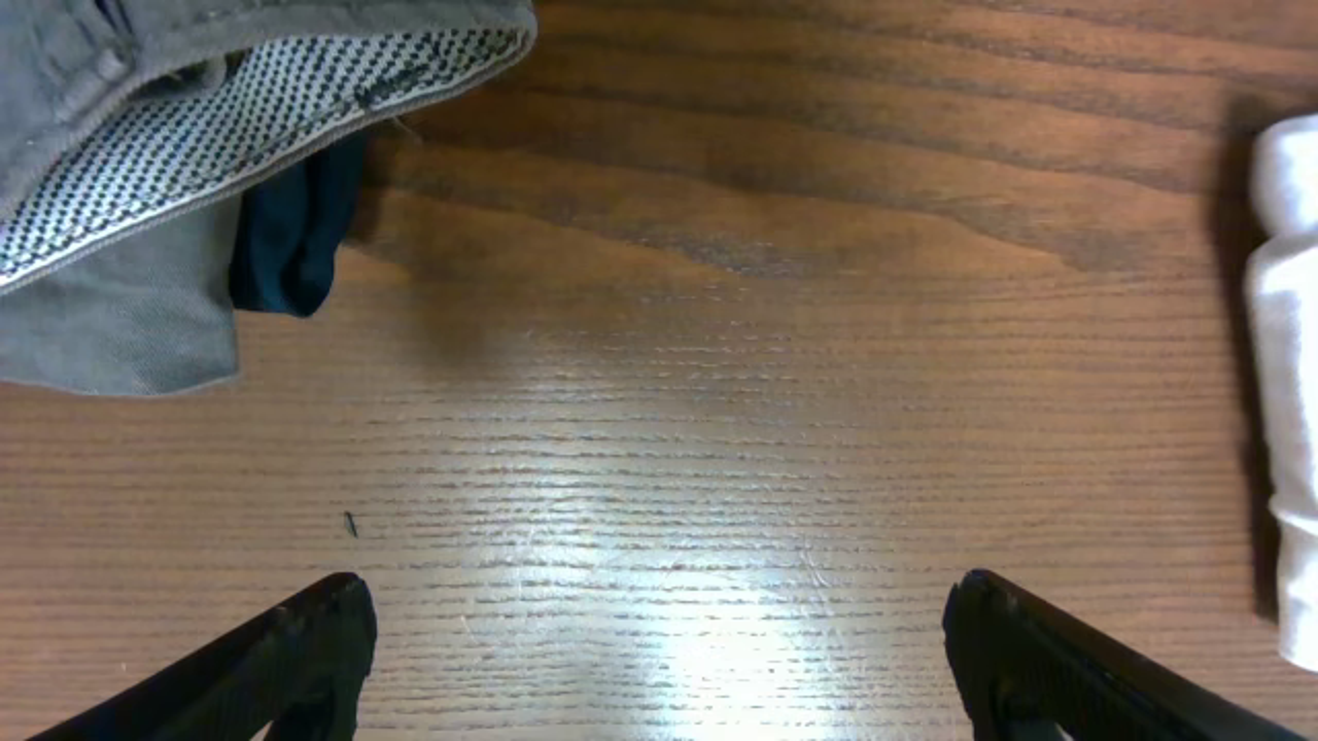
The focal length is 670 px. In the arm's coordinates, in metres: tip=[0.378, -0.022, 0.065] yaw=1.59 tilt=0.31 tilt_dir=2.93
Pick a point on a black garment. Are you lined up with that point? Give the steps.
Black garment: at (299, 204)
Going straight down, the gripper lands at: (638, 457)
Offset right in the image ≈ -0.063 m
Offset up in the image ≈ 0.059 m
Image right, in the arm's axes = (cos(yaw), sin(yaw)) = (cos(1.59), sin(1.59)) = (-0.019, 1.000)
Image up, in the arm's axes = (-sin(yaw), cos(yaw)) = (-1.000, -0.019)
Move = offset right × image right + offset up × image up = -0.063 × (-0.019, 1.000) + 0.059 × (-1.000, -0.019) = (-0.058, -0.064) m
Target = tip + move = (0.378, -0.022) + (-0.058, -0.064) = (0.320, -0.086) m
Distance to move = √((-0.058)² + (-0.064)²) = 0.086 m
Lined up (within 0.02 m)? 0.086 ≥ 0.02, so no
